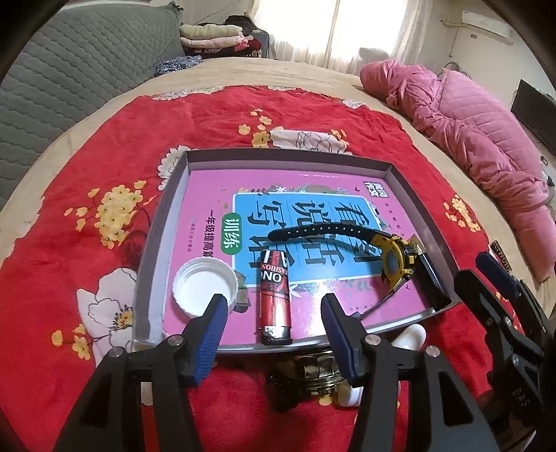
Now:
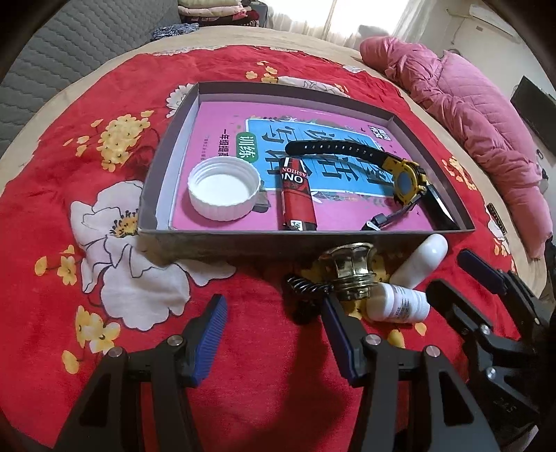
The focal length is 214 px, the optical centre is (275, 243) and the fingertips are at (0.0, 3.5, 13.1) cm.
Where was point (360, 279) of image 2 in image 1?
[327, 380]
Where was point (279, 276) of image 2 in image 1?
[257, 368]
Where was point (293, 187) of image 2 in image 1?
[271, 288]
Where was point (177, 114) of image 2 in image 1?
[165, 192]
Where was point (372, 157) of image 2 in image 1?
[360, 234]
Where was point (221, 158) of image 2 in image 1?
[203, 258]
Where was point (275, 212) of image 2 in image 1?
[254, 312]
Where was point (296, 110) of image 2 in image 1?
[287, 175]
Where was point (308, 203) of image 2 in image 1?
[283, 305]
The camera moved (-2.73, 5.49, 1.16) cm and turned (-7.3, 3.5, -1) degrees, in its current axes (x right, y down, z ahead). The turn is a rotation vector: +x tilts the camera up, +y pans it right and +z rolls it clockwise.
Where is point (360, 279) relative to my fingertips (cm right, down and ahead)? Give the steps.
Match in image 1: (327, 380)
Lens distortion: too large to triangulate
Depth by eye ≈ 12.2 cm
Right of the camera ≈ 5.2 cm
Down from the camera ≈ 2.2 cm
From the fingertips = (right, down, depth) − fingertips = (5.2, 2.2, 12.2) − (0.0, 3.5, 13.1) = (5.2, -1.3, -0.9) cm
Between the fingers? no
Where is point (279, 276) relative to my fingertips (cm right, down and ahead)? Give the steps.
Match in image 1: (257, 368)
Lens distortion: too large to triangulate
Depth by eye ≈ 13.9 cm
Right of the camera = (x − centre x) × depth ÷ focal length = (279 − 275) × 13.9 ÷ 214 = 0.3 cm
Down from the camera = (y − centre y) × depth ÷ focal length = (276 − 243) × 13.9 ÷ 214 = 2.1 cm
From the fingertips = (right, down, depth) − fingertips = (0.3, 2.1, 13.9) − (0.0, 3.5, 13.1) = (0.3, -1.4, 0.8) cm
Between the fingers? maybe
